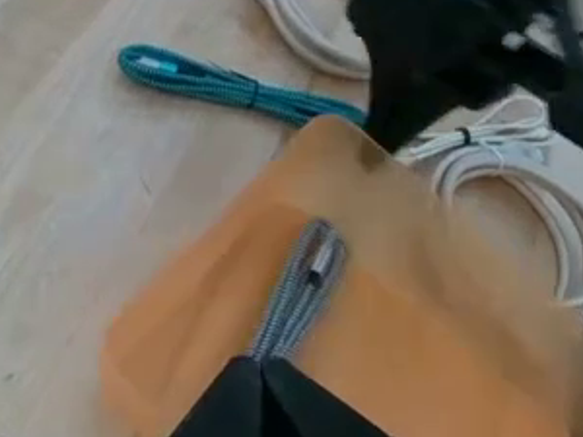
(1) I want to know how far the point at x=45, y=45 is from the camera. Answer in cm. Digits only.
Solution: 36.8
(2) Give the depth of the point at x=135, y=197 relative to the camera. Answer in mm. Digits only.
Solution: 343
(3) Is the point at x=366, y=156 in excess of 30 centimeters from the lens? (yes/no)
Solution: yes
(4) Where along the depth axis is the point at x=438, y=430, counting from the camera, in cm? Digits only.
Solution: 35.3
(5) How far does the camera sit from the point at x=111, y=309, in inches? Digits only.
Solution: 12.1
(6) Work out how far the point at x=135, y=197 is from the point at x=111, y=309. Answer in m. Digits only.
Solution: 0.069
